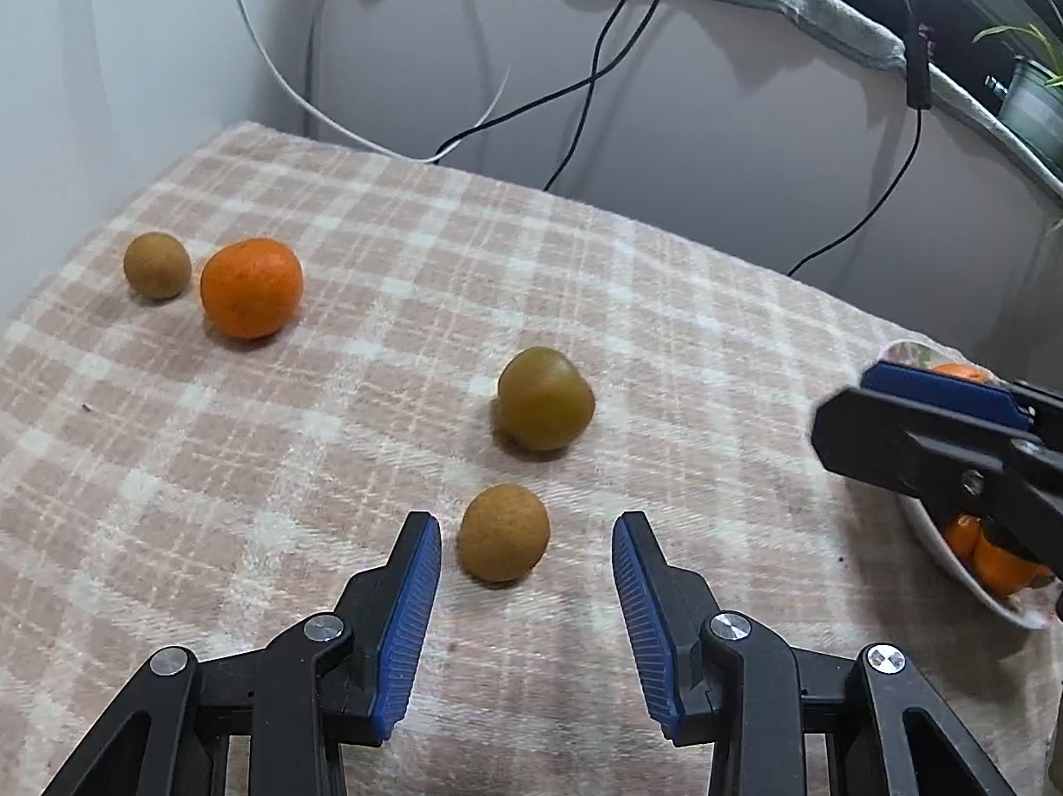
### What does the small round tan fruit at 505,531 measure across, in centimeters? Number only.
2.3

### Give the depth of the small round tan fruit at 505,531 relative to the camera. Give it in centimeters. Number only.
13.6

